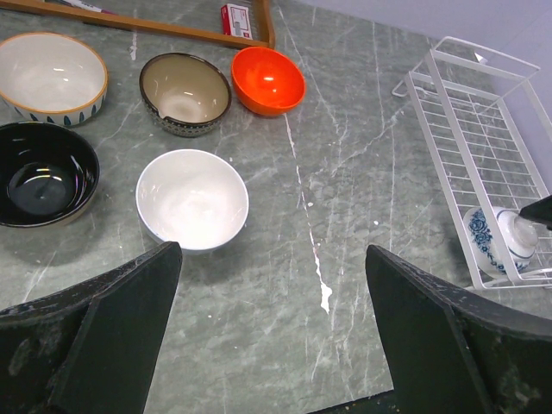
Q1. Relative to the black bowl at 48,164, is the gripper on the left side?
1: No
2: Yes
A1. 1

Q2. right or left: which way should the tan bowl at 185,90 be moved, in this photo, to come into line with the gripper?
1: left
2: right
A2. 2

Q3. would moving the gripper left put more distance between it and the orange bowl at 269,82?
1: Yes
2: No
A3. 2

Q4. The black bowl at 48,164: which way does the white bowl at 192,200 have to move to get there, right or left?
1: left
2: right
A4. 1

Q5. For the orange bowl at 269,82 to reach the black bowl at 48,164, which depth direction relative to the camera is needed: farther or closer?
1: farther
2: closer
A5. 2

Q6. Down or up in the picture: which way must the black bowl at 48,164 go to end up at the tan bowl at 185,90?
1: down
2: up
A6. 2

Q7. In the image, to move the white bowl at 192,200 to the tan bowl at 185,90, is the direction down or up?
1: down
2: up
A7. 2

